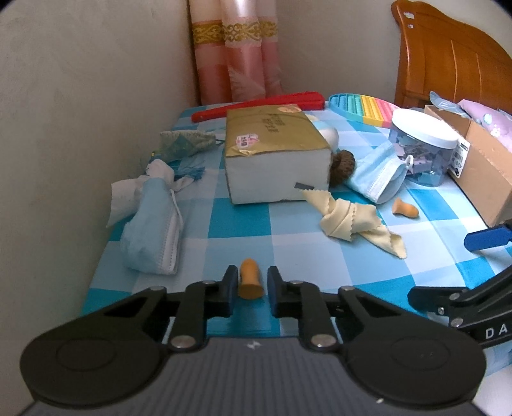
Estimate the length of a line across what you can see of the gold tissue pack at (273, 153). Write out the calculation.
Real size ≈ 9.4 cm
Edges: (224, 156), (331, 150)
Size in the image = √((331 − 224)² + (156 − 150)²) = 107 px
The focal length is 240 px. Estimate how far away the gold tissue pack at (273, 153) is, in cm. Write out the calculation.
Depth = focal length × real size / size in the image = 240 × 9.4 / 107 = 21.1 cm
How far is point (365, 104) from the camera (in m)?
0.47
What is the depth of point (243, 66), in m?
0.51
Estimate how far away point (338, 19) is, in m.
0.82
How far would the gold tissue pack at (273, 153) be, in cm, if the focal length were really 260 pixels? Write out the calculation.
Depth = focal length × real size / size in the image = 260 × 9.4 / 107 = 22.8 cm
